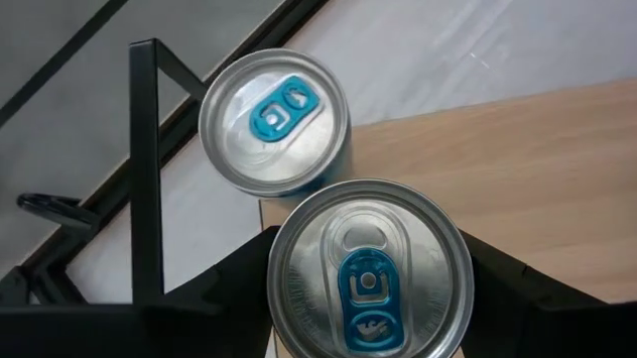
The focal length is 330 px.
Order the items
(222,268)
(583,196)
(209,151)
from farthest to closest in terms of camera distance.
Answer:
1. (583,196)
2. (209,151)
3. (222,268)

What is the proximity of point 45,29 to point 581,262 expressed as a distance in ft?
6.514

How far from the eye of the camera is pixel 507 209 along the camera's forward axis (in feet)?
0.719

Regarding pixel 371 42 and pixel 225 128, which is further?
pixel 371 42

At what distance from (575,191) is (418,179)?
0.103 metres

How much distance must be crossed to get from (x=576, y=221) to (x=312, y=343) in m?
0.219

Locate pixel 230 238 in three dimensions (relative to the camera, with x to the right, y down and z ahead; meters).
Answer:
(-0.078, 0.052, 0.288)

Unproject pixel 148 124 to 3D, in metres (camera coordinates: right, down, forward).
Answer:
(-0.061, -0.019, 0.117)

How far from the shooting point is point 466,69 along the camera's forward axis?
28.6 cm

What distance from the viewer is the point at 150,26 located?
1.335 m

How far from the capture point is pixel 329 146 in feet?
0.357

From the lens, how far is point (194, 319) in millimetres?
48

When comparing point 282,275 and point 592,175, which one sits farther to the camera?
point 592,175

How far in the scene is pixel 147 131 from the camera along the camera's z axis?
11.7 centimetres

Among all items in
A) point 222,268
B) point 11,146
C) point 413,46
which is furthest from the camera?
point 11,146

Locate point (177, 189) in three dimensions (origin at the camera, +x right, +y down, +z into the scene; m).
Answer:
(-0.130, 0.009, 0.303)

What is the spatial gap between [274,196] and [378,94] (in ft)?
0.700

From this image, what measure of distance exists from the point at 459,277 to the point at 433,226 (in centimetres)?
1.4

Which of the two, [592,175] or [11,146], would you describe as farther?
[11,146]

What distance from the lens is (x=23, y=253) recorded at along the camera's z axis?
0.291 metres

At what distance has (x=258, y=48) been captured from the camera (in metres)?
0.309

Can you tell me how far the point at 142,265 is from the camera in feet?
0.352

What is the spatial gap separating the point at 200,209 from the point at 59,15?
1.724 m
